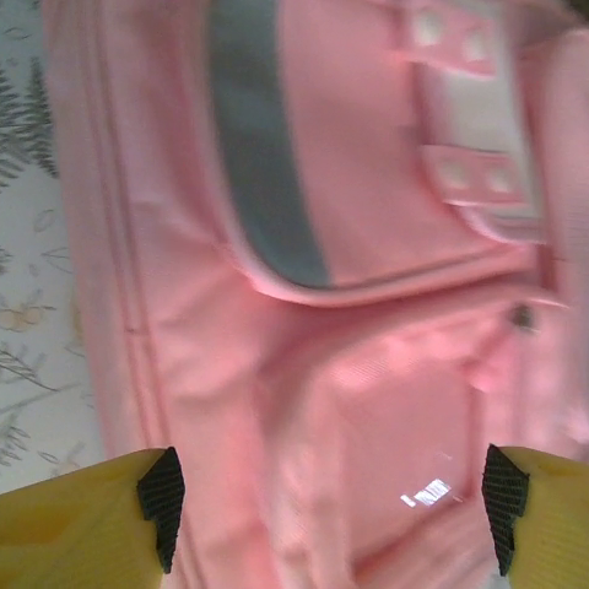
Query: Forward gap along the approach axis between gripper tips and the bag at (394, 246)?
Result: I'd say 9.1 centimetres.
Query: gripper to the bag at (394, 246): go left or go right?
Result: My answer: right.
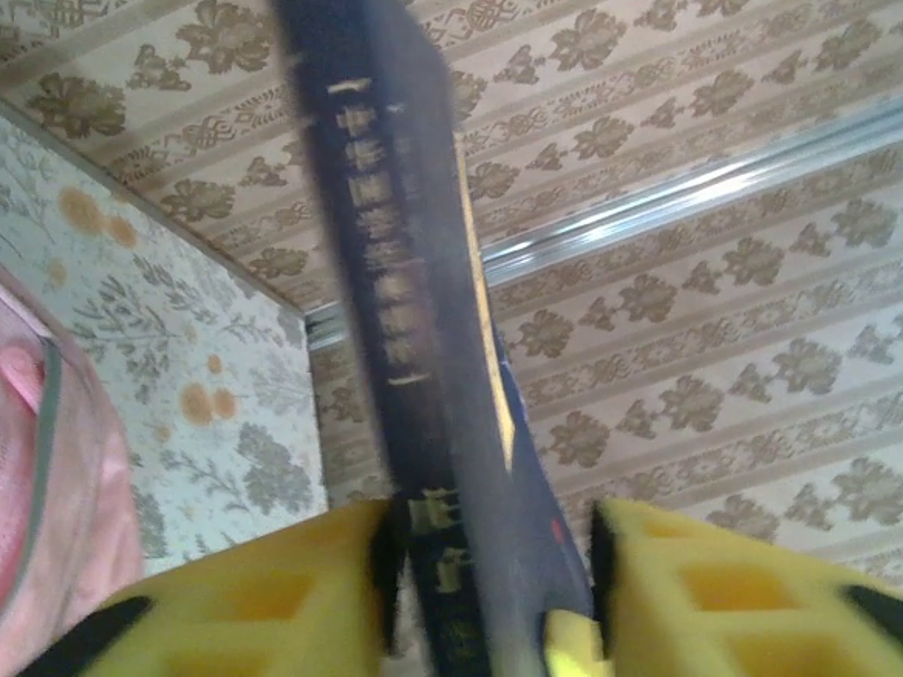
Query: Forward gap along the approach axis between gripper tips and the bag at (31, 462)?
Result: I'd say 11.5 centimetres.
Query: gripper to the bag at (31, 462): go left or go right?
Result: My answer: left.
